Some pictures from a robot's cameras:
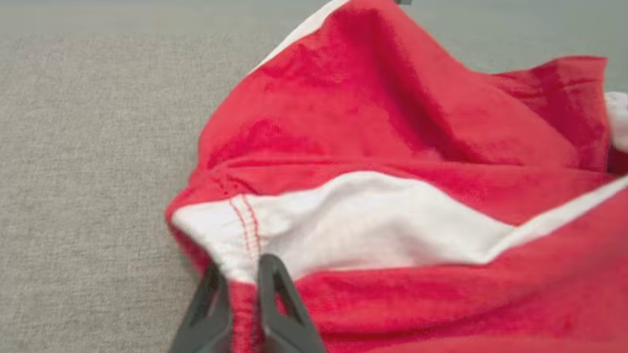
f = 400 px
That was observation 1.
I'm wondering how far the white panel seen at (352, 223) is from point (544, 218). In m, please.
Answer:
about 0.076 m
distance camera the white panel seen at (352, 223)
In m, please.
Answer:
about 0.147 m
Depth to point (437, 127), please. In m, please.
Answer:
about 0.198 m
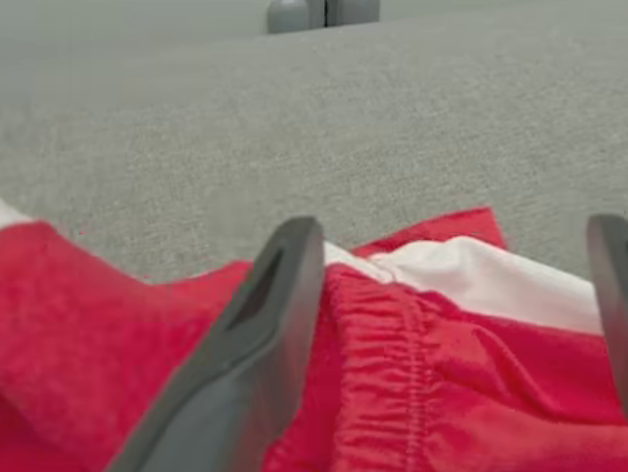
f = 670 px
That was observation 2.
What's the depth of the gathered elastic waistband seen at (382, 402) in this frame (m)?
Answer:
about 0.131 m
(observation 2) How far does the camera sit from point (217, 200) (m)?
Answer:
about 0.234 m
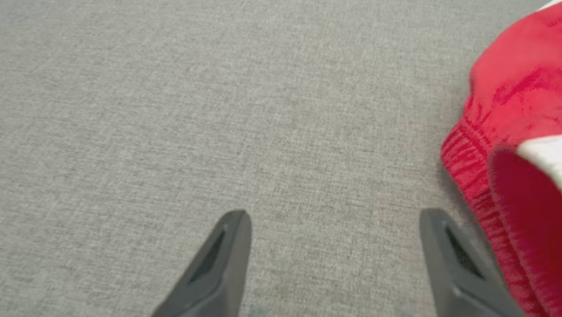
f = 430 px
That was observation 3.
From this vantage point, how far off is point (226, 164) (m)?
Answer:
about 0.175 m
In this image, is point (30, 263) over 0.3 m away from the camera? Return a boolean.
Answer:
false
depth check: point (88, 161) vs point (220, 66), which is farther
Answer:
point (220, 66)
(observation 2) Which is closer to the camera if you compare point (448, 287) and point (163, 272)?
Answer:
point (448, 287)
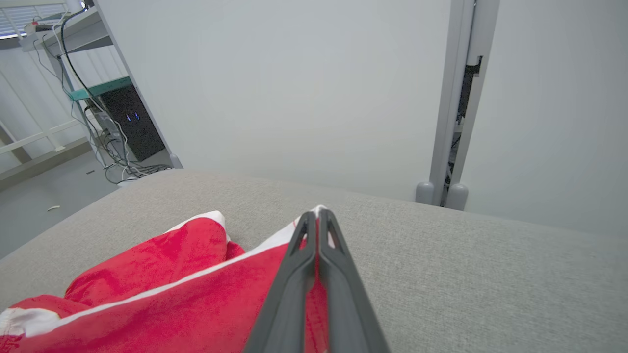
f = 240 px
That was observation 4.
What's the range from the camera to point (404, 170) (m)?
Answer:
about 0.560 m
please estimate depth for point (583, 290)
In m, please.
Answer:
about 0.194 m
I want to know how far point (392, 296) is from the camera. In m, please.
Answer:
about 0.210 m
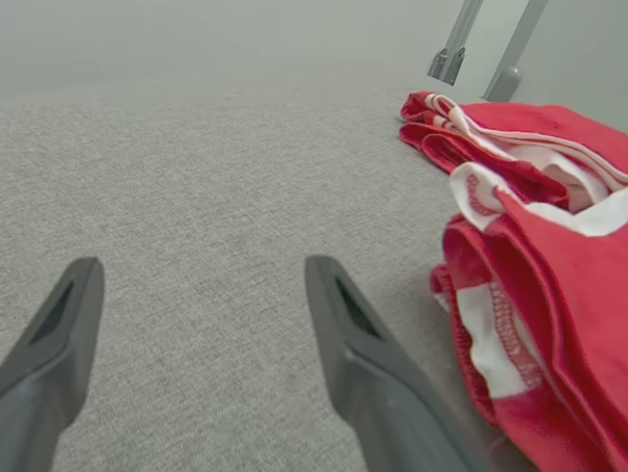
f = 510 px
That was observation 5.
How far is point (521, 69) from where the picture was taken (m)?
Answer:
about 1.029 m
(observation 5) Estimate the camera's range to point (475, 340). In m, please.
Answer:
about 0.192 m
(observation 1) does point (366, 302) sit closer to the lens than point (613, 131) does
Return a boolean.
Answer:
true
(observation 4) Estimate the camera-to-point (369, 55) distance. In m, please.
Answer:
about 0.463 m
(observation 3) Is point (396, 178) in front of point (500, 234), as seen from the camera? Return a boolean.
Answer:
false
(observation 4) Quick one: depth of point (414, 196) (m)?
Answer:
about 0.586 m
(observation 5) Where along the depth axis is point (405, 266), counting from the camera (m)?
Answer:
about 0.251 m
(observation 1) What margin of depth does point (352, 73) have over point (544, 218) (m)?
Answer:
about 0.046 m
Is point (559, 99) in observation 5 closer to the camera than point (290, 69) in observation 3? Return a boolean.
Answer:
false
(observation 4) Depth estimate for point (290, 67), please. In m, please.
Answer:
about 0.549 m
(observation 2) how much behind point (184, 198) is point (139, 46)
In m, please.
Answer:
about 0.327 m
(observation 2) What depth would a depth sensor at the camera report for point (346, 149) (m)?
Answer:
about 0.254 m
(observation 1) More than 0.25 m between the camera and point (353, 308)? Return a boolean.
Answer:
false
